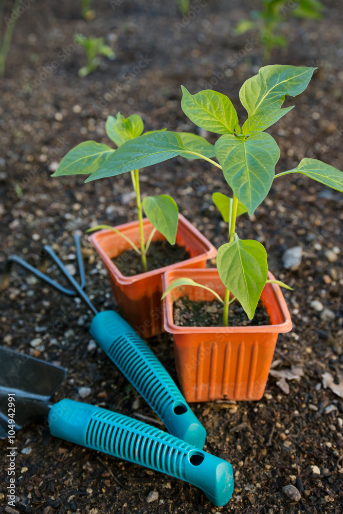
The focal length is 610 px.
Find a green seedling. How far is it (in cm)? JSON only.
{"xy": [103, 159], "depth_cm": 40.2}
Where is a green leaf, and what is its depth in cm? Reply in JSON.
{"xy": [141, 153], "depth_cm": 34.6}
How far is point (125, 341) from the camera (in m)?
0.429
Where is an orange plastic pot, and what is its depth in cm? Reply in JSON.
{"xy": [223, 345], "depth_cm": 39.7}
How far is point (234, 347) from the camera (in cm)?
39.8
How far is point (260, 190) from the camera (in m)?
0.305
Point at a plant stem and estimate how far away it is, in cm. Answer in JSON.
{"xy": [232, 238], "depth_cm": 38.5}
